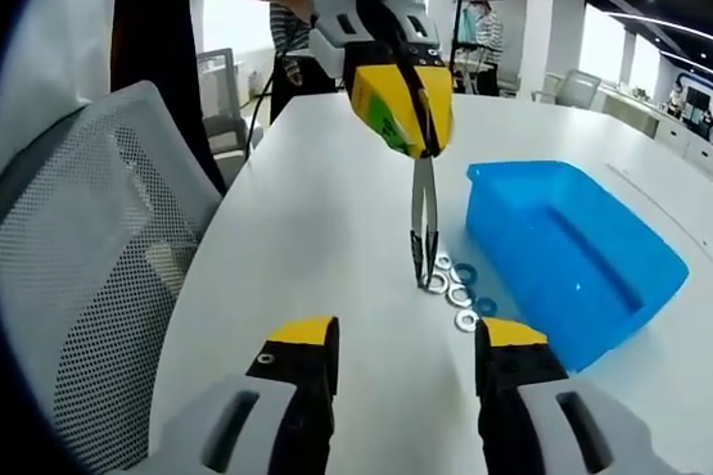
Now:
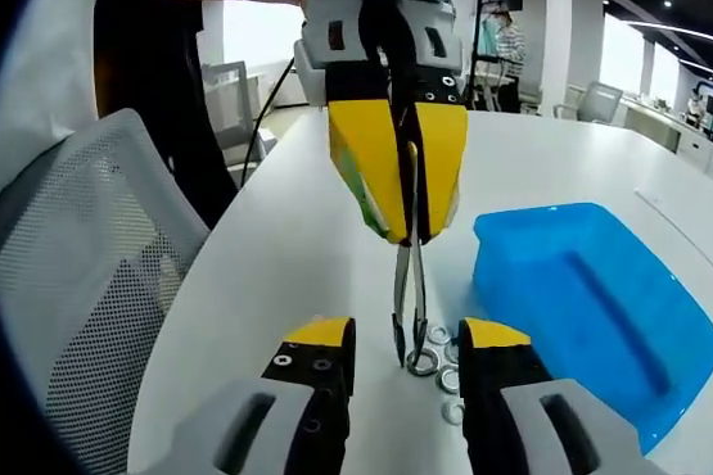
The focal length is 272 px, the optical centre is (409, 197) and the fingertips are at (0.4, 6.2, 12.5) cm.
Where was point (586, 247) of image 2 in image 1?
[563, 200]
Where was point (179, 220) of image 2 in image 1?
[194, 189]
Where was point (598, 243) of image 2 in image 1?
[573, 196]
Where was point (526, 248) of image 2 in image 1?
[512, 194]
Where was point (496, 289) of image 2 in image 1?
[488, 229]
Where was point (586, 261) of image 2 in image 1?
[564, 214]
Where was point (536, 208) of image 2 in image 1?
[520, 162]
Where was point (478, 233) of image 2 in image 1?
[471, 176]
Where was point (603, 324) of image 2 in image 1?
[582, 263]
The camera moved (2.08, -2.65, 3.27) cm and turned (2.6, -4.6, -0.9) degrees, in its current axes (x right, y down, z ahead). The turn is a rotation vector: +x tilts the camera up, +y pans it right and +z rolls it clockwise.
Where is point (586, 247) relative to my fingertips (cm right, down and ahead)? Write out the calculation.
Same point in image 1: (563, 200)
Lens distortion: too large to triangulate
Estimated depth ≈ 19.3 cm
Right of the camera ≈ 15.1 cm
Down from the camera ≈ 4.2 cm
Offset = (right, down, depth) - fingertips = (15.1, 4.2, 19.3) - (0.4, 6.2, 12.5) = (14.7, -2.0, 6.8) cm
Between the fingers? no
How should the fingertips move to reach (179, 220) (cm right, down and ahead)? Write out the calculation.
Same point in image 1: (194, 189)
Lens distortion: too large to triangulate
Estimated depth ≈ 19.1 cm
Right of the camera ≈ -22.2 cm
Down from the camera ≈ 2.1 cm
Offset = (right, down, depth) - fingertips = (-22.2, 2.1, 19.1) - (0.4, 6.2, 12.5) = (-22.6, -4.1, 6.6) cm
Between the fingers? no
